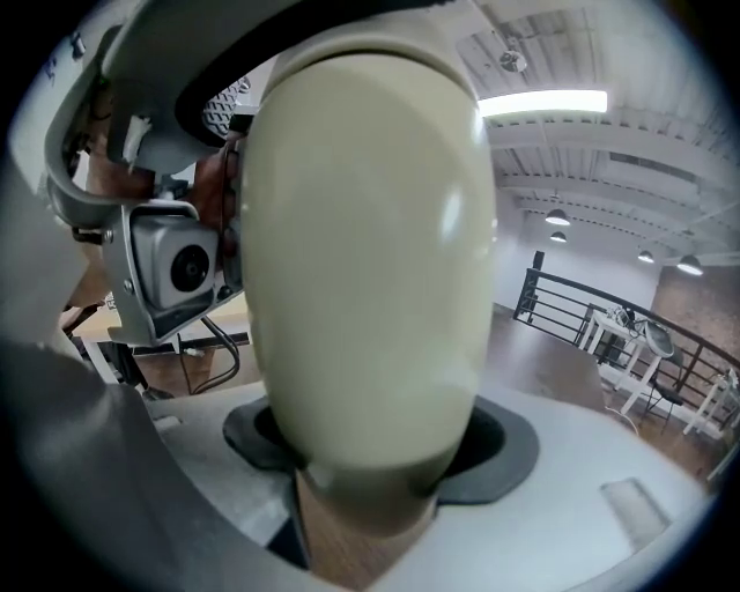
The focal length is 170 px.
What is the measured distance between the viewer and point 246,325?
60.7cm

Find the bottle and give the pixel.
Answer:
[364,254]

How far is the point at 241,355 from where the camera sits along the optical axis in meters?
0.39

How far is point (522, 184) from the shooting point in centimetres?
271.0
